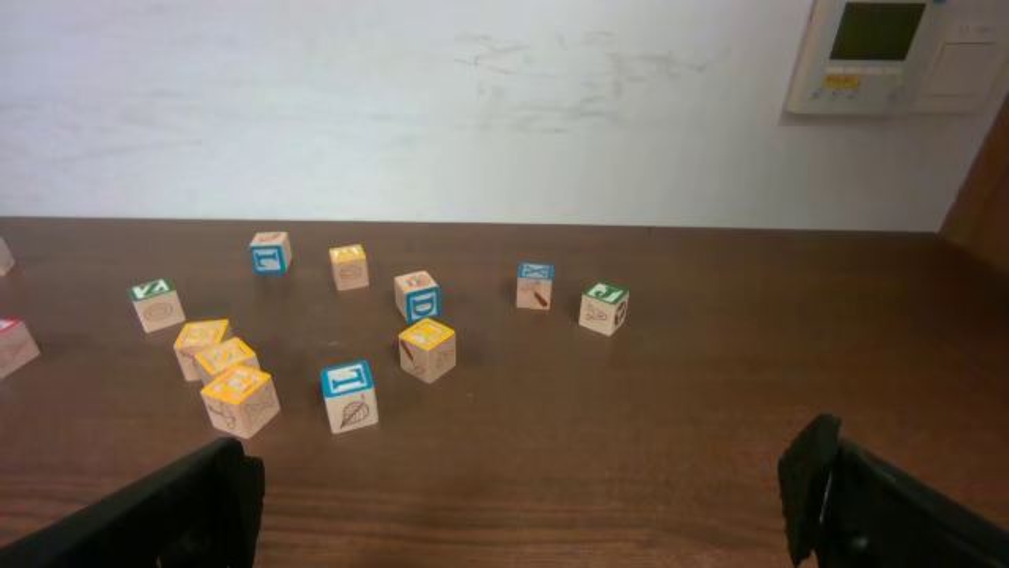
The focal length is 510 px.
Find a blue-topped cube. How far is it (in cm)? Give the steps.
Position in the image: (349, 395)
Edge pixels: (343, 365), (357, 428)
Span in the image = sqrt((357 - 343)^2 + (428 - 365)^2) = 65 px
Real span: about 4.1 cm
Depth = focal length * real span / span in the image = 510 * 4.1 / 65 = 32.2 cm
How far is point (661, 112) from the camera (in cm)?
56.8
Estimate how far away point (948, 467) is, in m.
0.310
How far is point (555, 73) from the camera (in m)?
0.548
